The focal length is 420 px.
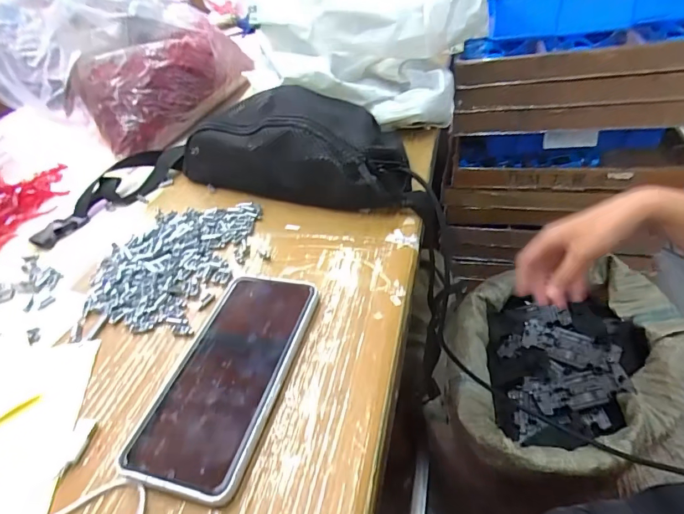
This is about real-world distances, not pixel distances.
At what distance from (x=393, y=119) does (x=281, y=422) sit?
14.56 inches

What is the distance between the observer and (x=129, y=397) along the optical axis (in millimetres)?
299

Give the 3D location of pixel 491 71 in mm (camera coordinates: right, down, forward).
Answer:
(274, -341, 765)

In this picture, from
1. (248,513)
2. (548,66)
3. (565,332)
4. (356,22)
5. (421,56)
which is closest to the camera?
(248,513)

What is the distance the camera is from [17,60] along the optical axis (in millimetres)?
574

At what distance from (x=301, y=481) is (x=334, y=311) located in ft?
0.410

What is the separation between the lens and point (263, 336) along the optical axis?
0.308 m

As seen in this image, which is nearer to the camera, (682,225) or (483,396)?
(682,225)

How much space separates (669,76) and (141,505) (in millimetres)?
938

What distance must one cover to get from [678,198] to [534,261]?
129 mm

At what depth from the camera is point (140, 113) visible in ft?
1.802

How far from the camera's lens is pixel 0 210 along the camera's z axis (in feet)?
1.678

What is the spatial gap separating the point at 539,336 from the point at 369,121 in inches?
16.74

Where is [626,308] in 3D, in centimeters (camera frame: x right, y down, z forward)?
(44.0, 8.0, 64.6)

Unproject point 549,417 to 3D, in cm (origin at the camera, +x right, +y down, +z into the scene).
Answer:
(28.3, 21.9, 56.8)

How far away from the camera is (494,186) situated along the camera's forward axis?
91.3cm

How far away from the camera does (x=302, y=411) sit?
0.271 m

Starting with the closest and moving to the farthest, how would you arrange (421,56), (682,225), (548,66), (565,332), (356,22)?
(682,225) → (356,22) → (421,56) → (565,332) → (548,66)

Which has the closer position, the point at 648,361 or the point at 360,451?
the point at 360,451

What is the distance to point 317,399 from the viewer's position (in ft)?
0.908

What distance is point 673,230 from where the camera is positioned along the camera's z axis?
371mm

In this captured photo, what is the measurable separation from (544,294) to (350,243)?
21.7cm

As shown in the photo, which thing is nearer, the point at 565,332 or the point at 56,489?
the point at 56,489
